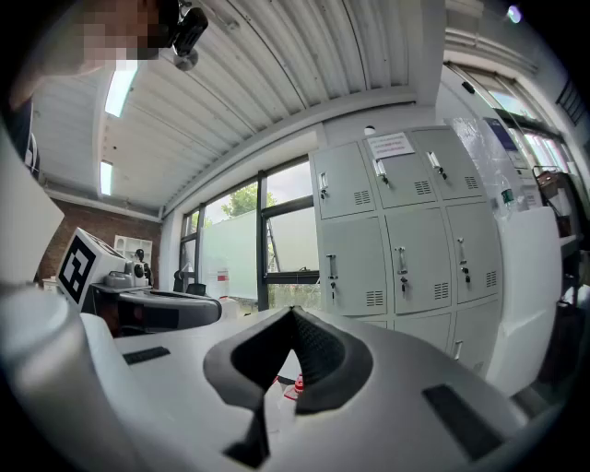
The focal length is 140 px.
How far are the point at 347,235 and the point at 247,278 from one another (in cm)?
155.0

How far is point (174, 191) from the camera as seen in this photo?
7.979ft

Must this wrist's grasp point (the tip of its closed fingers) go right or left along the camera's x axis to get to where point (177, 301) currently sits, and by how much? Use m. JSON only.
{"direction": "left", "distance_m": 0.104}

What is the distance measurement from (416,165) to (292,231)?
1.30 m

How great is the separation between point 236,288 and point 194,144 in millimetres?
2168

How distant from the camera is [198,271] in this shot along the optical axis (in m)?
2.26

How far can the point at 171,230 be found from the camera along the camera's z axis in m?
2.58

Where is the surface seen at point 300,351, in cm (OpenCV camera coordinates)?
(0.4, 8.9, 9.2)

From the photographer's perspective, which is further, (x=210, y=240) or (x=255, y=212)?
(x=210, y=240)

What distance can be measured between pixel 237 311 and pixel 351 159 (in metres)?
1.65

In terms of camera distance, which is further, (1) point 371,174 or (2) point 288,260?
(2) point 288,260

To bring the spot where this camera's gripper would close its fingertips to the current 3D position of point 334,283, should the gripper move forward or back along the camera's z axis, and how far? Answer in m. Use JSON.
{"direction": "forward", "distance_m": 0.466}

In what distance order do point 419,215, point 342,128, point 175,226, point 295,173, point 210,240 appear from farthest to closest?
point 175,226
point 210,240
point 295,173
point 342,128
point 419,215

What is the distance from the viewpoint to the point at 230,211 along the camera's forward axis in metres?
2.17

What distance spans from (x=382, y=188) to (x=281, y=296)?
149.0 centimetres

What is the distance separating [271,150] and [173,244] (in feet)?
9.68

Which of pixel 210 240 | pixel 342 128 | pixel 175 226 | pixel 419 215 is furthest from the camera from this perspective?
pixel 175 226

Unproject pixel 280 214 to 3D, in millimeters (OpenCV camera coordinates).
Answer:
(-173, -291, 1676)

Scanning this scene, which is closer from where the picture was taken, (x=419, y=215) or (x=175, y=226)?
(x=419, y=215)

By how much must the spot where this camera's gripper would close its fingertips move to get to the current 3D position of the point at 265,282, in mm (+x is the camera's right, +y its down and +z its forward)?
(-337, 476, 1491)

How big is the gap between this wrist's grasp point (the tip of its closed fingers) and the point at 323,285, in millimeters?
532

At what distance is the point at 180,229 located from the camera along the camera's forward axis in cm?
278.1

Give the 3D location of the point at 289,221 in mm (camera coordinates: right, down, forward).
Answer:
(-70, -197, 1649)

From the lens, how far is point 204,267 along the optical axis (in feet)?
7.40

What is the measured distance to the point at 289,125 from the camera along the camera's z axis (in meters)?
1.32

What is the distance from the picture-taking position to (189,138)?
1391 millimetres

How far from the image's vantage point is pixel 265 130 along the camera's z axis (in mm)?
1493
